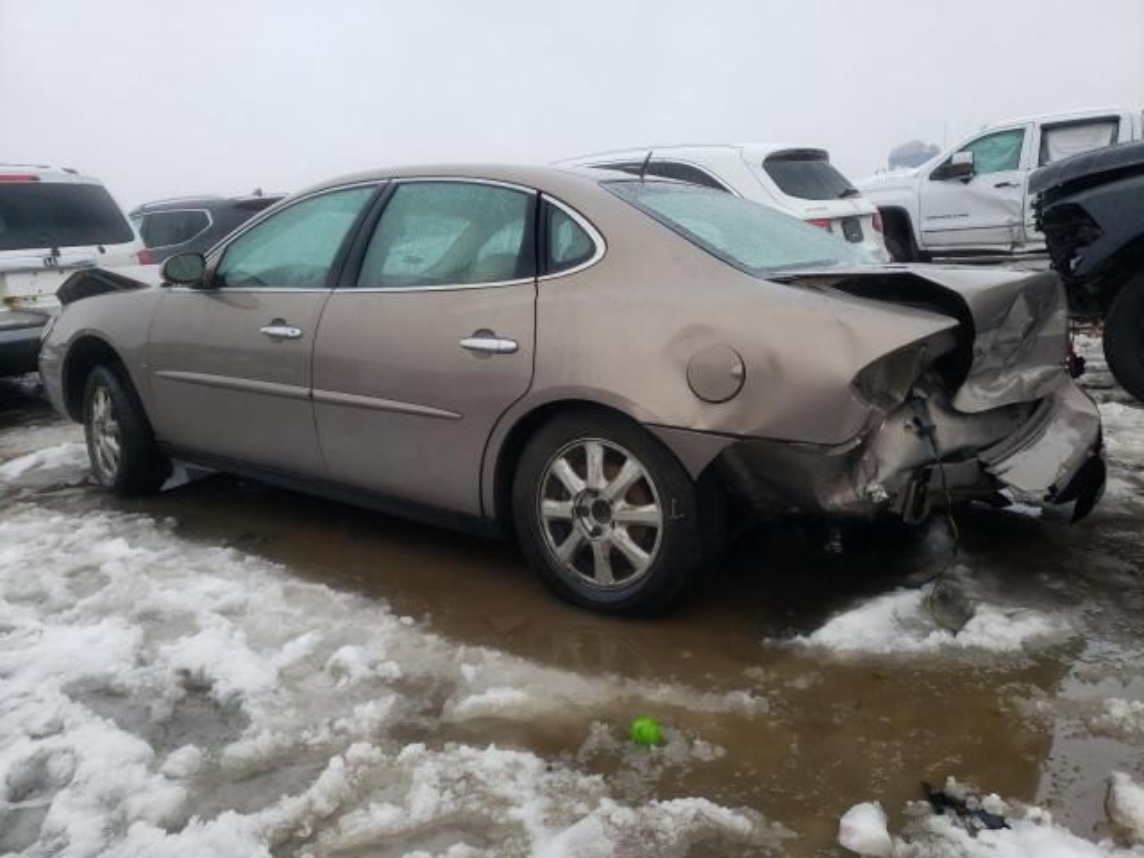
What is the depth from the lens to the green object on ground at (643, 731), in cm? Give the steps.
Edge pixels: (628, 732), (662, 733)
Real size parallel to the image plane ~ 9.1 cm
Size in the image = sqrt((662 - 628)**2 + (733 - 732)**2) = 34 px
Focal length ~ 980 px
Depth = focal length * real size / size in the image = 980 * 9.1 / 34 = 262.3 cm
